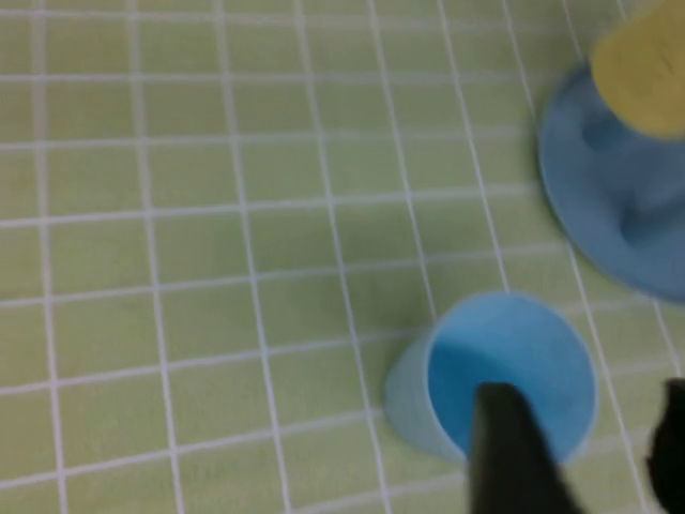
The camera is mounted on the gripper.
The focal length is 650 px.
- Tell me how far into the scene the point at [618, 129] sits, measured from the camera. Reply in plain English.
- That's 461 mm.
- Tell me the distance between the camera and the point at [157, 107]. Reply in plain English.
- The point at [157, 107] sits about 398 mm away.
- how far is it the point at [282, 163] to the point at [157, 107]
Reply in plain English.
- Just about 82 mm.
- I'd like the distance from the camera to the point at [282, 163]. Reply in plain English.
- Approximately 405 mm.
